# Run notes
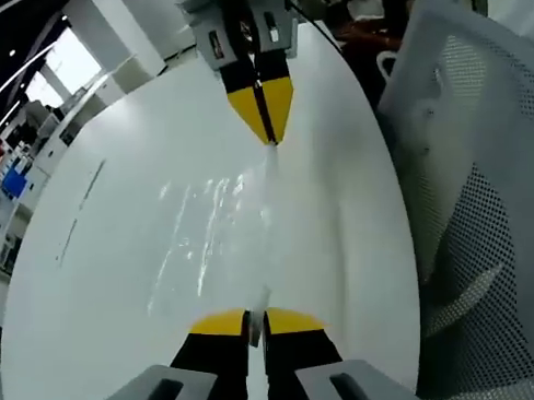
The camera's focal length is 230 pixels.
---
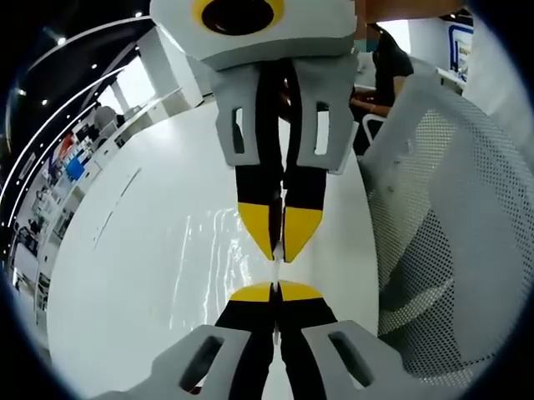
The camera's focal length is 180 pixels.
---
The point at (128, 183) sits 40.7 cm from the camera.
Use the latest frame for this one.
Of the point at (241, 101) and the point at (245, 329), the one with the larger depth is the point at (241, 101).
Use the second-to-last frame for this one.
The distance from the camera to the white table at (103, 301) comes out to 24.0 cm.
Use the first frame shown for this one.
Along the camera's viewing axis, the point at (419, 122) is 19.1 cm out.
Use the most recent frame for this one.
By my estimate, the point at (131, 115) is 248.6 cm from the camera.
